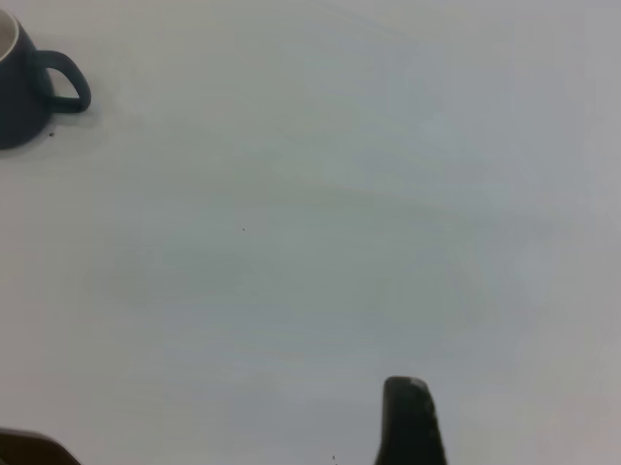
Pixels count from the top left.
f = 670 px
Prompt: Quick check: how far is the point at column 293, row 50 from the point at column 571, row 116? Measure in millimetres. Just the number.
Response: 256

Prompt: Please compute the straight-line distance between the point at column 582, row 385 and the point at column 172, row 281. Measure in millimetres. Just the number.
Response: 305

Prompt: Measured from the camera, is the point at column 172, row 281 farther than the point at column 571, row 116?
Response: no

Prompt: How far back from the lens is the point at column 40, row 176? Measure in millimetres. Just the number.
Response: 549

Prompt: Compute the norm of the vector from the point at column 448, row 176 to the point at column 77, row 84. Measure in millimetres. Just the number.
Response: 314

Prompt: How far is the point at column 582, row 385 from where the picture was taken? Measure in millimetres. Just the number.
Response: 476

